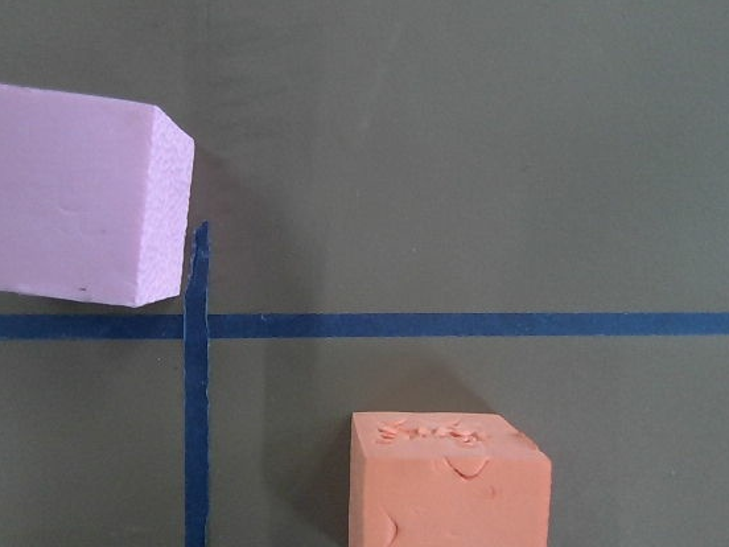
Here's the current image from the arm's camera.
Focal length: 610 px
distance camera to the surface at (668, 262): 0.261 m
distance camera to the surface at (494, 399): 0.256 m
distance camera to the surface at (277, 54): 0.243 m
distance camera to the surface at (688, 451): 0.265 m
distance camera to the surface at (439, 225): 0.251 m
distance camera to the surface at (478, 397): 0.255 m
